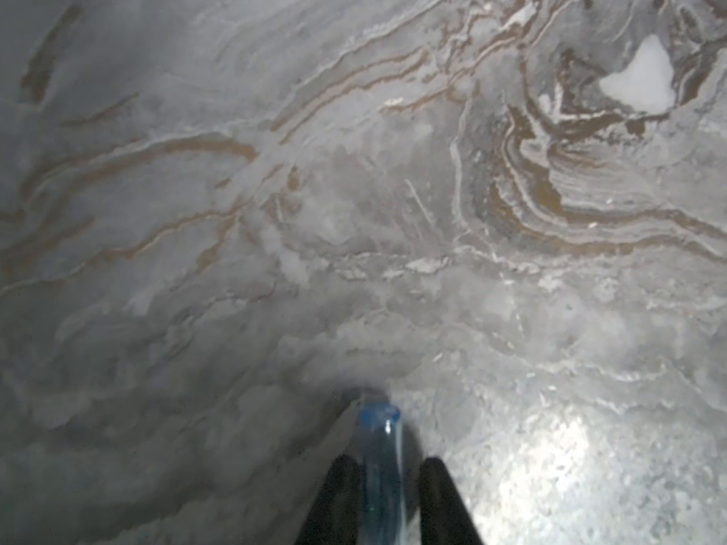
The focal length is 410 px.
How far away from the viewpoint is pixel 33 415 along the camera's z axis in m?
0.10

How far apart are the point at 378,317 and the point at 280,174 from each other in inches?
1.53

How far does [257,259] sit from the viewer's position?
9.6 cm

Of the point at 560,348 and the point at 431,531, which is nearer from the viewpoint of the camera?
the point at 431,531

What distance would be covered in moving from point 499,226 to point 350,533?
0.07m

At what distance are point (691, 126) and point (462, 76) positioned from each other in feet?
0.20

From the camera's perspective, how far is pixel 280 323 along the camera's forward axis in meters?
0.10

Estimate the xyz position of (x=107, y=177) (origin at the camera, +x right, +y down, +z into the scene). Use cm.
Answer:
(-5.7, -2.0, 9.5)

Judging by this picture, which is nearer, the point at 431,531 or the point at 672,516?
the point at 431,531

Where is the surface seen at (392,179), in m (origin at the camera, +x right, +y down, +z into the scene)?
(0.007, -0.021, 0.097)

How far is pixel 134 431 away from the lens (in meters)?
0.10

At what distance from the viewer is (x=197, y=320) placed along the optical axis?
0.316 ft

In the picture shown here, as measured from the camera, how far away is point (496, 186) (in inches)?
3.85

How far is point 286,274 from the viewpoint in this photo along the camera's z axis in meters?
0.10

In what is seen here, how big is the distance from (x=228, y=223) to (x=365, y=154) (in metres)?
0.04

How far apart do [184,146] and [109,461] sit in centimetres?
6.8

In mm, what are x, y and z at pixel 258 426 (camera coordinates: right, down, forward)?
(-24, 33, 97)

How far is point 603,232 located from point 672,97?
38mm

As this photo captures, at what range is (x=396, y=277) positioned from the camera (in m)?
0.10

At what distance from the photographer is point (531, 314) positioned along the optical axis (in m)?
0.10
